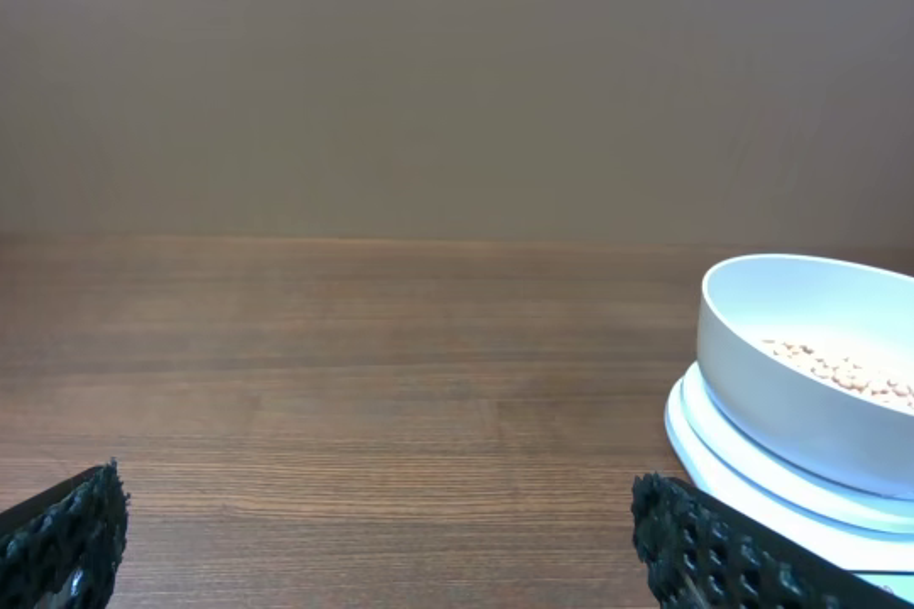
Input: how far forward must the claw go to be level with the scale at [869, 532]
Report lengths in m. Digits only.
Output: 0.122
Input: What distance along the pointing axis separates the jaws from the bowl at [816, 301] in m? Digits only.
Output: 0.254
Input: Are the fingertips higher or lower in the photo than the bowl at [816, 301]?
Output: lower
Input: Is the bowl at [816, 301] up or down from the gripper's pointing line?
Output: down
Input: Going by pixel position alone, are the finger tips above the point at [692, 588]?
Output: yes
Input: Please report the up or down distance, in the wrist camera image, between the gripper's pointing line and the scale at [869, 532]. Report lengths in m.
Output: down: 0.146
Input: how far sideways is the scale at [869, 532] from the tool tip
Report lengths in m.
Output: right: 0.235
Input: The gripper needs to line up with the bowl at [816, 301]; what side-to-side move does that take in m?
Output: right: 0.279
